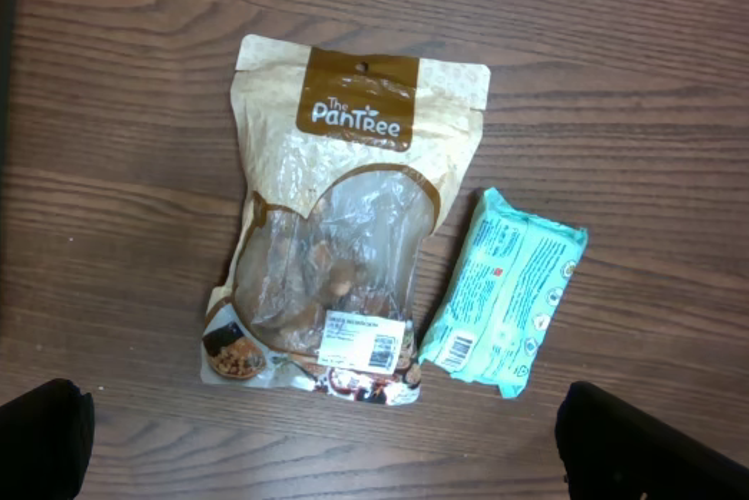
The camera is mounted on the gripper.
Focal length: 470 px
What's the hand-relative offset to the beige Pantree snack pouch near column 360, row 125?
1 inch to the right, 0 inches up and 8 inches forward.
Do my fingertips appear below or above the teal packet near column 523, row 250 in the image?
The fingertips appear below the teal packet near column 523, row 250 in the image.
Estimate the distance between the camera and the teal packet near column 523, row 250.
12 inches or so.
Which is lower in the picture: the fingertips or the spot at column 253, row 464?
The spot at column 253, row 464 is lower in the picture.
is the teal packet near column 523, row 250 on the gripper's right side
yes
